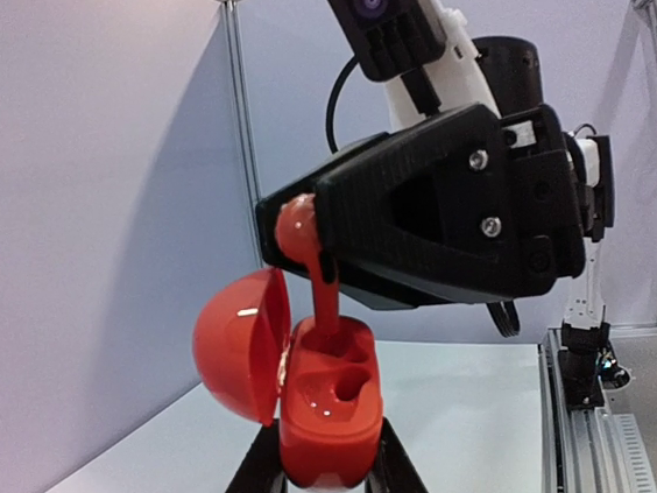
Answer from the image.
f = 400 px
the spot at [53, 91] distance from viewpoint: 0.523 m
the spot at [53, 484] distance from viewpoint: 0.478 m
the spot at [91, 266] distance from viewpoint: 0.613 m
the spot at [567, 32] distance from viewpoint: 0.643 m
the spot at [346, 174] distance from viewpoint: 0.085 m
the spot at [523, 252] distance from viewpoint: 0.121 m
